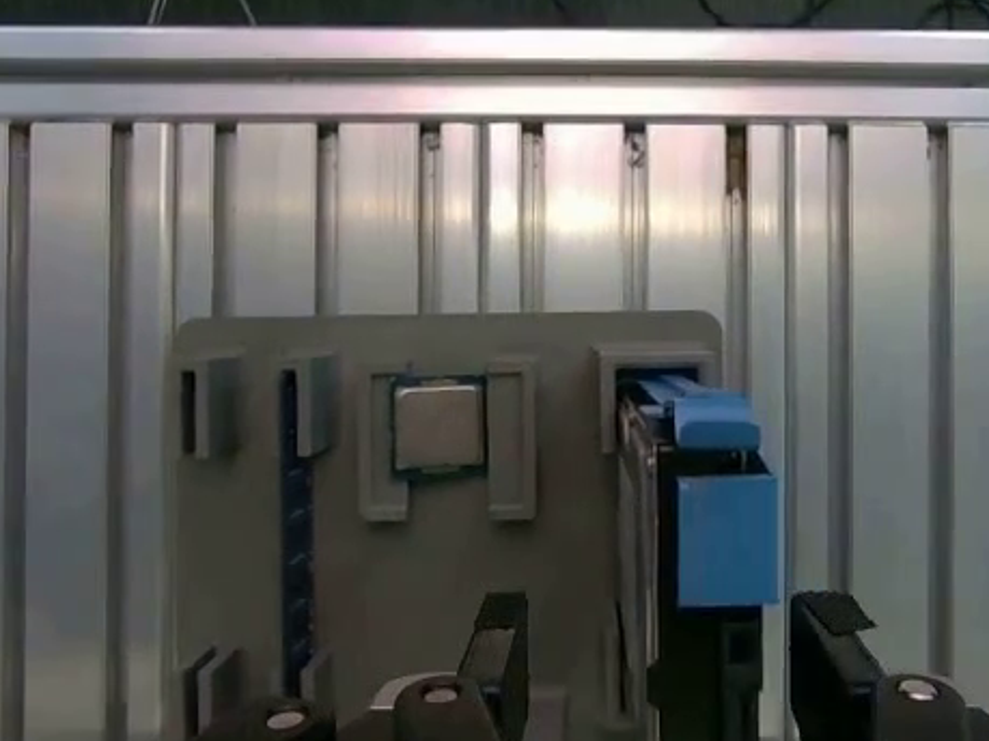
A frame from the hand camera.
Please check if the small square silver chip's width goes beyond 1 centimetre. yes
Order the small square silver chip and the disk by distance to the camera: which is closest? the disk
